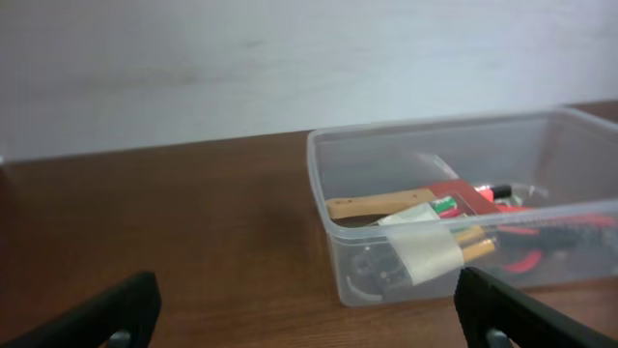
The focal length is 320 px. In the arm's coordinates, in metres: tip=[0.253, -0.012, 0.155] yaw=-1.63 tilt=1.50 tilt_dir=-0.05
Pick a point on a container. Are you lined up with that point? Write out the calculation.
Container: pixel (544, 151)
Going straight down, the gripper lands: below the picture
Offset right in the picture ~ 0.288 m
Offset up in the picture ~ 0.291 m
Picture right, in the arm's axes = (cos(yaw), sin(yaw)) = (cos(-1.63), sin(-1.63)) = (-0.059, -0.998)
Picture up, in the arm's axes = (-sin(yaw), cos(yaw)) = (0.998, -0.059)
Move = offset right * picture right + offset up * picture up = 0.288 * (-0.059, -0.998) + 0.291 * (0.998, -0.059) = (0.273, -0.305) m
Target = tip + move = (0.253, -0.012) + (0.273, -0.305) = (0.526, -0.317) m
Length of the move = sqrt(0.273**2 + (-0.305)**2) = 0.409 m
Lined up (within 0.02 m)? 0.409 >= 0.02, so no
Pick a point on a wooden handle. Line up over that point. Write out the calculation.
Wooden handle: pixel (380, 204)
Going straight down, the gripper lands: below the picture
Offset right in the picture ~ 0.071 m
Offset up in the picture ~ 0.227 m
Picture right, in the arm's axes = (cos(yaw), sin(yaw)) = (cos(-1.63), sin(-1.63)) = (-0.059, -0.998)
Picture up, in the arm's axes = (-sin(yaw), cos(yaw)) = (0.998, -0.059)
Move = offset right * picture right + offset up * picture up = 0.071 * (-0.059, -0.998) + 0.227 * (0.998, -0.059) = (0.222, -0.084) m
Target = tip + move = (0.253, -0.012) + (0.222, -0.084) = (0.475, -0.096) m
Length of the move = sqrt(0.222**2 + (-0.084)**2) = 0.237 m
Already lined up (within 0.02 m)? 0.237 >= 0.02, so no
